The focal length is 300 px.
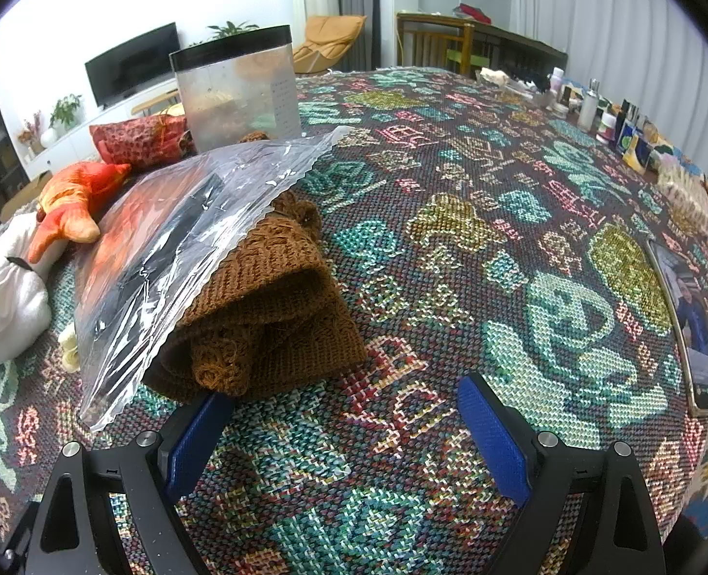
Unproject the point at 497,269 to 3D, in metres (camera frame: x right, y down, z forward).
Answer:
(0.077, -0.010, 0.147)

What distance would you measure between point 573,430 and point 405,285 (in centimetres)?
10.7

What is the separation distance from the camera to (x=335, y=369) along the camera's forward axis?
0.375 ft

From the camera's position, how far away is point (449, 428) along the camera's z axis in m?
0.100

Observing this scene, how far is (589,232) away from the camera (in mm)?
177

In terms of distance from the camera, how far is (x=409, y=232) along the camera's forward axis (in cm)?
16.6

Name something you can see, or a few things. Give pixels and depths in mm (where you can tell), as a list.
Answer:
- brown knit (270, 322)
- woven tablecloth (445, 245): 158 mm
- clear plastic bag (163, 245)

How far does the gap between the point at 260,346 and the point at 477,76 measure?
3.145 ft

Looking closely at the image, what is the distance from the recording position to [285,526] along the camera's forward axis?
0.078 meters

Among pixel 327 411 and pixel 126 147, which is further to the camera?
pixel 126 147

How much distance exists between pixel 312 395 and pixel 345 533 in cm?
5.5

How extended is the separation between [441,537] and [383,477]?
0.033m

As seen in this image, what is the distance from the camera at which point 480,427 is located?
8.6 cm

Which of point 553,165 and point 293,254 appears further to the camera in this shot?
point 553,165

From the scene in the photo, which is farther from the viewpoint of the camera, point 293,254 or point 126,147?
point 126,147

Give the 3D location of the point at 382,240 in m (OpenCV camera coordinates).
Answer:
(0.016, -0.026, 0.163)

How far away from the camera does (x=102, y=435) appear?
0.091 m

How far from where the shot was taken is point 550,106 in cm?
64.2
